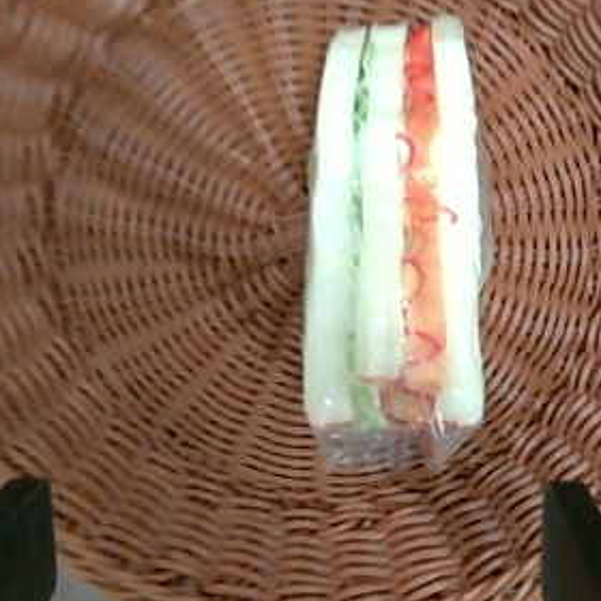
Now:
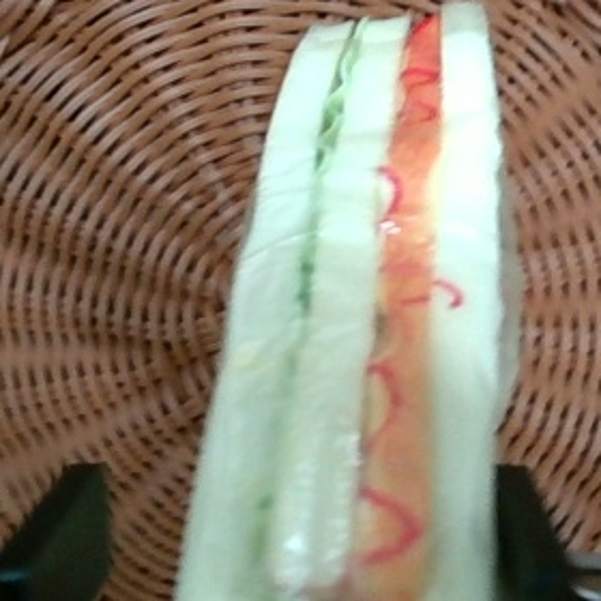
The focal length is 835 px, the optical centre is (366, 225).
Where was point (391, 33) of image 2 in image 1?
[396, 38]
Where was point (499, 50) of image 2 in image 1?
[471, 47]
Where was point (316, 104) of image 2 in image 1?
[349, 89]
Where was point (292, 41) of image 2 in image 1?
[323, 40]
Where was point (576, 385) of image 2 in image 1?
[523, 285]
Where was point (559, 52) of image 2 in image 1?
[513, 47]
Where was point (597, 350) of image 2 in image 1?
[538, 261]
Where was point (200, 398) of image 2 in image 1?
[256, 295]
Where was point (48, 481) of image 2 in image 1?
[142, 360]
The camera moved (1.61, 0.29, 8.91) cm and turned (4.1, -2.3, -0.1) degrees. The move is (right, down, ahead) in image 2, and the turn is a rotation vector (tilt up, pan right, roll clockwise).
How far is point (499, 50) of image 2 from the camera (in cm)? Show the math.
Same point in image 1: (471, 47)
Lens distortion: small
With the camera's turn undone = (471, 47) rotated by (-4.1, 2.3, 0.1) degrees = (504, 108)
Shift in y = 108 - 50 = 58 px
Pixels from centre = 108 - 225 = -117 px
Depth = (focal length * move down - pixels from centre * move ahead) / shift = (835 * 0.29 - (-117) * 8.91) / 58 = (242.15 - (-1042.47)) / 58 = 1284.62 / 58 = 22.1 cm
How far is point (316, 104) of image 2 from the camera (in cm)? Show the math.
Same point in image 1: (349, 89)
Lens distortion: small
With the camera's turn undone = (349, 89) rotated by (-4.1, 2.3, 0.1) degrees = (383, 150)
Shift in x = 383 - 316 = 67 px
Pixels from centre = 383 - 366 = 17 px
Depth = (focal length * move right - pixels from centre * move ahead) / shift = (835 * 1.61 - 17 * 8.91) / 67 = (1344.35 - 151.47) / 67 = 1192.88 / 67 = 17.8 cm
